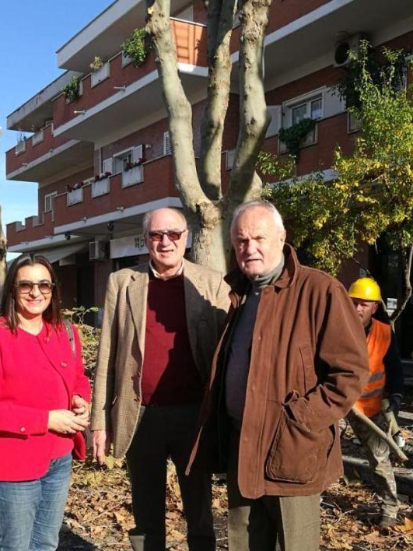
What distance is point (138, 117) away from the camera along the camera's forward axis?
2501 cm

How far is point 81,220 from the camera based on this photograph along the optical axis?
25916mm

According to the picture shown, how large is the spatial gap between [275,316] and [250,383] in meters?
0.30

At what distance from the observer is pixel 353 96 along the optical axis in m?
14.9

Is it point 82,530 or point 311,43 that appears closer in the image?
point 82,530

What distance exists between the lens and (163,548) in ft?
11.6

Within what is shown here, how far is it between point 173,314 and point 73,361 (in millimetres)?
544

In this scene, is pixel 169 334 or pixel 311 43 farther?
pixel 311 43

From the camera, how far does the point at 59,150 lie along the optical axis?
29887 millimetres

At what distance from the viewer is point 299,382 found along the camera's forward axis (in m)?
2.84

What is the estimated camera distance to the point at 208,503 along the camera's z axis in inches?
134

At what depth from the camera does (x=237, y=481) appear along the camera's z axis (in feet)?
9.49

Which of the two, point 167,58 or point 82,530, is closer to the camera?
point 82,530

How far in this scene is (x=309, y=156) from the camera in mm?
15411

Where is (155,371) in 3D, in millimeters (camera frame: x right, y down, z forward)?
(-253, 474, 3416)

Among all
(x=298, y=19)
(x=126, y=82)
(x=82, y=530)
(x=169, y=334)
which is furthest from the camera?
(x=126, y=82)

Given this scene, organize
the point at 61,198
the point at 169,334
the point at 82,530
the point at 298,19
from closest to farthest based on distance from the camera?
1. the point at 169,334
2. the point at 82,530
3. the point at 298,19
4. the point at 61,198

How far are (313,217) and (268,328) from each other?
7871mm

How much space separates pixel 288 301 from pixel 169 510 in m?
3.39

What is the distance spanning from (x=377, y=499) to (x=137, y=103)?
64.3 feet

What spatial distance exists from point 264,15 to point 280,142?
871cm

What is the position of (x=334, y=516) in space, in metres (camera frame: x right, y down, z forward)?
(1.03, 1.92, 5.43)

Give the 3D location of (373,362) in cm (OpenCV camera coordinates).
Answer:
(129, 67, 535)
